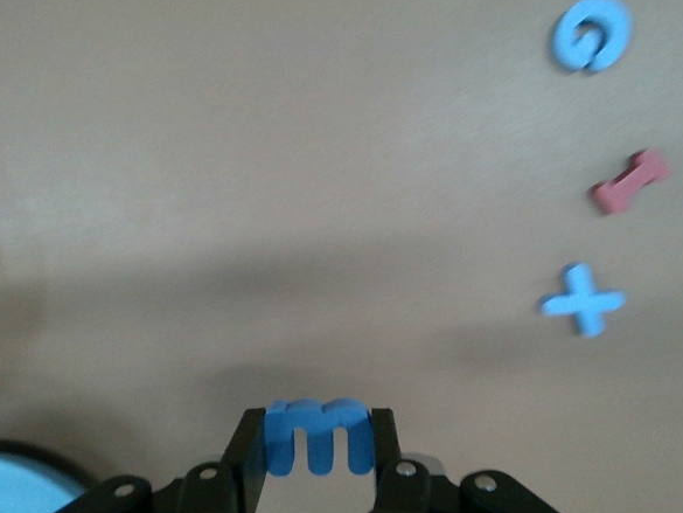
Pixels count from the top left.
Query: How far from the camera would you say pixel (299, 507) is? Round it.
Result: The distance between the lens and pixel (299, 507) is 11 in.
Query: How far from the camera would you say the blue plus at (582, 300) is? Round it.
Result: The distance between the lens and the blue plus at (582, 300) is 9 in.
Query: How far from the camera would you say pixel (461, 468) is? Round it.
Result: The distance between the lens and pixel (461, 468) is 10 in.
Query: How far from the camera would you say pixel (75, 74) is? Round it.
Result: The distance between the lens and pixel (75, 74) is 10 in.
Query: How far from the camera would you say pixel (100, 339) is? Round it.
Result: The distance between the lens and pixel (100, 339) is 11 in.
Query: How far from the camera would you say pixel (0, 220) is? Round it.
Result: The distance between the lens and pixel (0, 220) is 10 in.
